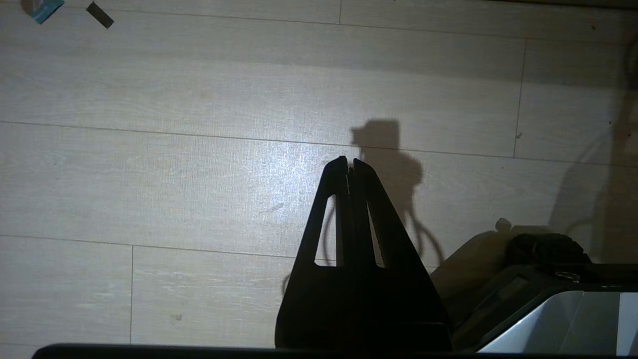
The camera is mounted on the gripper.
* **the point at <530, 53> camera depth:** 530 mm
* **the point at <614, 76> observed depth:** 532 mm
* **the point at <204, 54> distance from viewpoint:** 537 mm
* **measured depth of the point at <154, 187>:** 558 mm
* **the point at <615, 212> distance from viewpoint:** 551 mm
